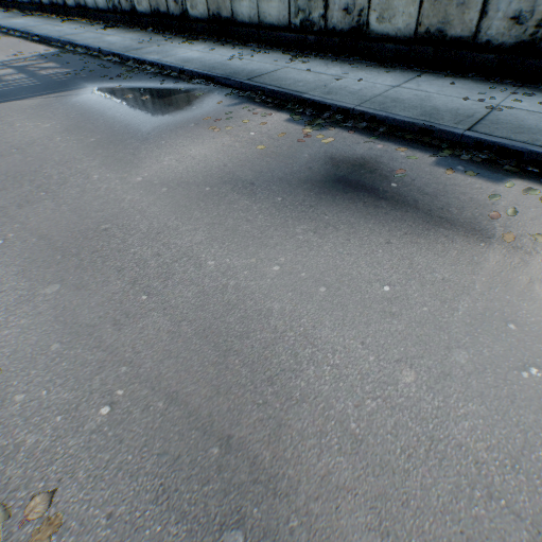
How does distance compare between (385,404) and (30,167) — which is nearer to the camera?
(385,404)

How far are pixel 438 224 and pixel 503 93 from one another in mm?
4174

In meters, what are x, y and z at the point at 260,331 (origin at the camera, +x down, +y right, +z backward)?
(0.46, -0.08, -2.73)

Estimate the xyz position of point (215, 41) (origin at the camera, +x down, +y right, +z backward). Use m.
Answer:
(-7.49, -1.79, -10.58)

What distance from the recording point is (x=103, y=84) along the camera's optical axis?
8.39 m

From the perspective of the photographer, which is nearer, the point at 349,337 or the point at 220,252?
the point at 349,337

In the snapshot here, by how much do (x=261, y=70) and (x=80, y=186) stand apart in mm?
5339

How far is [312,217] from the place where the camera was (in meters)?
3.75

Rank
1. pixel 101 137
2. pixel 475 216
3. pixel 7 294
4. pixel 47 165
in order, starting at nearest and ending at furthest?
pixel 7 294, pixel 475 216, pixel 47 165, pixel 101 137

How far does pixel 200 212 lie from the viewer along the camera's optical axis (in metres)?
3.98

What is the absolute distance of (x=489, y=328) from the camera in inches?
101

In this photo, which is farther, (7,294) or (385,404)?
(7,294)

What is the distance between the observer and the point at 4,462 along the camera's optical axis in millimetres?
2215

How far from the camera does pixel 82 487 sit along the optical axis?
208 centimetres

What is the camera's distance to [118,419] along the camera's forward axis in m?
2.34

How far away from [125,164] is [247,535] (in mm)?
4754

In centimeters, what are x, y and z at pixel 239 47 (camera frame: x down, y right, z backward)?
(-688, -97, -992)

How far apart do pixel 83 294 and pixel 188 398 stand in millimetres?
1522

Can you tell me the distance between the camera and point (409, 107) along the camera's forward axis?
544cm

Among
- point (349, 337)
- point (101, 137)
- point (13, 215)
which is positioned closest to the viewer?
point (349, 337)

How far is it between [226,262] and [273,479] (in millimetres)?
1874

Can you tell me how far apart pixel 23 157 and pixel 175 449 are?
549cm

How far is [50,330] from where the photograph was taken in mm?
2909
